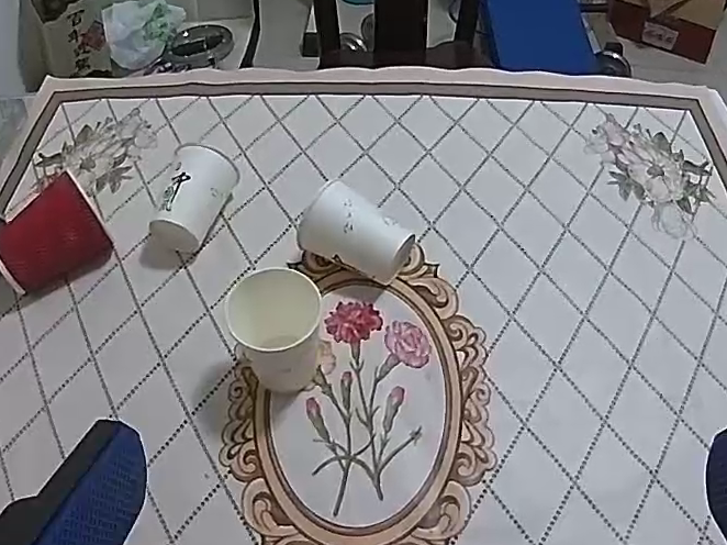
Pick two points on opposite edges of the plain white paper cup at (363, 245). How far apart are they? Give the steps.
True size ≈ 9.5 cm
Edge pixels: (310, 207), (399, 271)
Size in the image = √((399 - 310)² + (271 - 207)²) = 110 px
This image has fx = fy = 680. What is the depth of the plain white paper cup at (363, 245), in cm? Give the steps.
Distance = focal length · true size / size in the image = 680 · 9.5 / 110 = 58.7 cm
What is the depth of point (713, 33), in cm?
212.5
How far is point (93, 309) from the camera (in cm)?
57.1
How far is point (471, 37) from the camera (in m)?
1.480
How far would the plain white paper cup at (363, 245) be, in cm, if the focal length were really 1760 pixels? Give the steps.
Distance = focal length · true size / size in the image = 1760 · 9.5 / 110 = 152.0 cm
